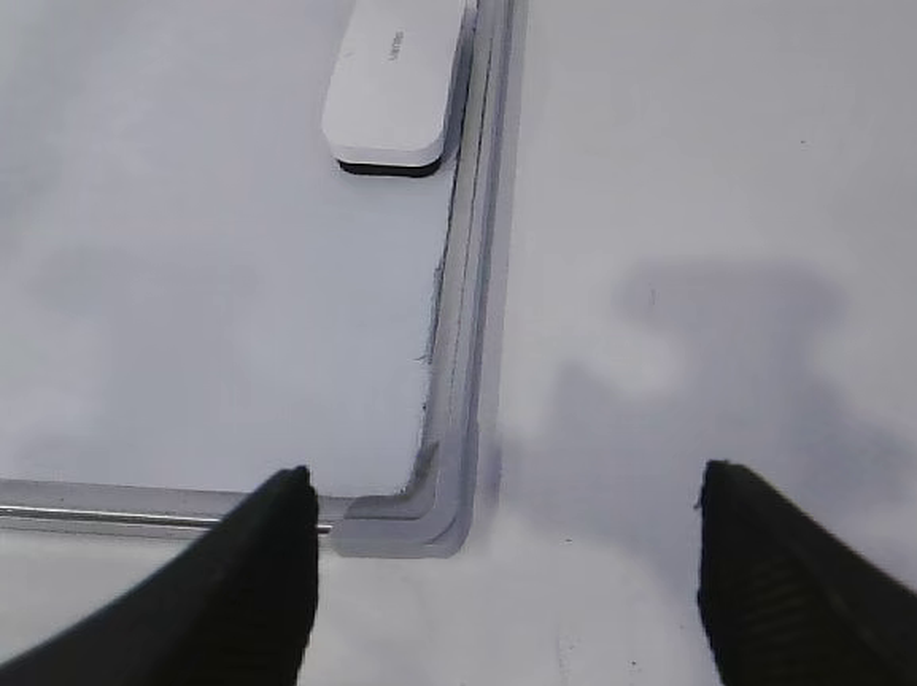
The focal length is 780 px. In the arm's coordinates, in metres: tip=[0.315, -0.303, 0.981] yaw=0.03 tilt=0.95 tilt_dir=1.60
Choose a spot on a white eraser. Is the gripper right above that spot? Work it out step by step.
White eraser: at (393, 78)
Where the gripper would land: (494, 678)
Offset right in the picture ≈ -0.051 m
Offset up in the picture ≈ 0.286 m
Picture right, in the arm's axes = (cos(yaw), sin(yaw)) = (cos(0.03), sin(0.03)) = (1.000, 0.030)
Picture up, in the arm's axes = (-sin(yaw), cos(yaw)) = (-0.030, 1.000)
Move = offset right × picture right + offset up × picture up = -0.051 × (1.000, 0.030) + 0.286 × (-0.030, 1.000) = (-0.060, 0.284) m
Goal = tip + move = (0.315, -0.303) + (-0.060, 0.284) = (0.255, -0.019) m
Distance to move = √((-0.060)² + 0.284²) = 0.290 m
Lined up (within 0.02 m)? 0.290 ≥ 0.02, so no
